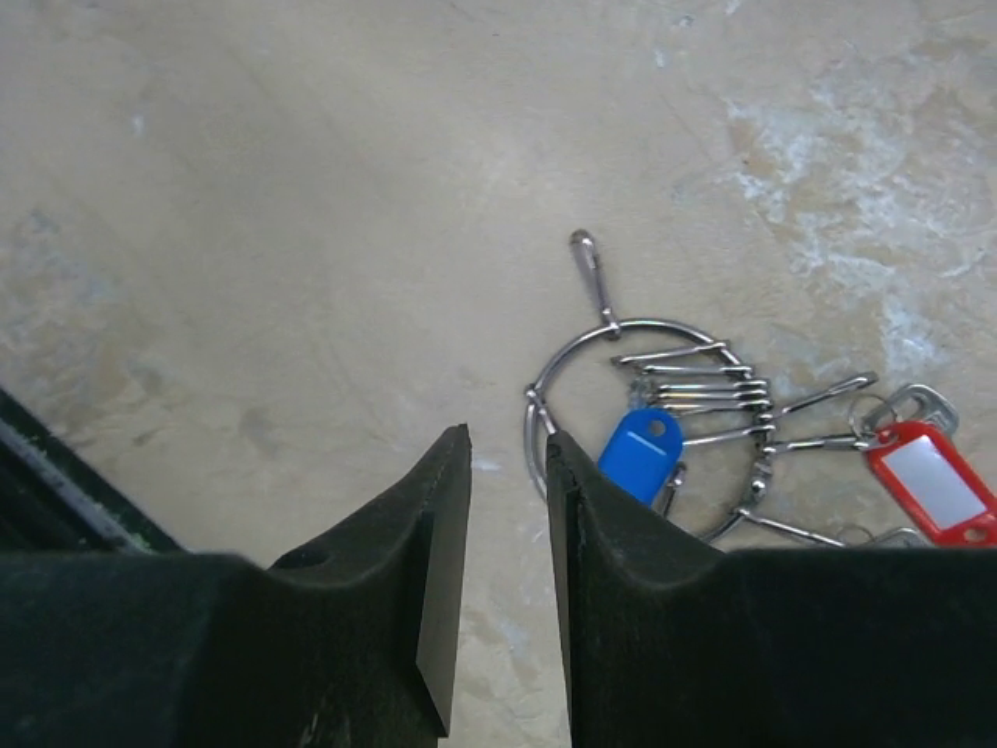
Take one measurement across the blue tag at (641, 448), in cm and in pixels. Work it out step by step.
True size ~ 2.4 cm
Endpoints: (615, 430), (677, 473)
Size in pixels = sqrt((677 - 615)**2 + (473 - 430)**2) = 75 px
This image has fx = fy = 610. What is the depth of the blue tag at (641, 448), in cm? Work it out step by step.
Depth = focal length * true size / size in pixels = 610 * 2.4 / 75 = 19.5 cm
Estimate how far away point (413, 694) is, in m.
0.072
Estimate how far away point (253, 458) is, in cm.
25.5
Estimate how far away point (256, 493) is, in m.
0.257
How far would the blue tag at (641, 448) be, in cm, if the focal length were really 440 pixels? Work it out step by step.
Depth = focal length * true size / size in pixels = 440 * 2.4 / 75 = 14.1 cm
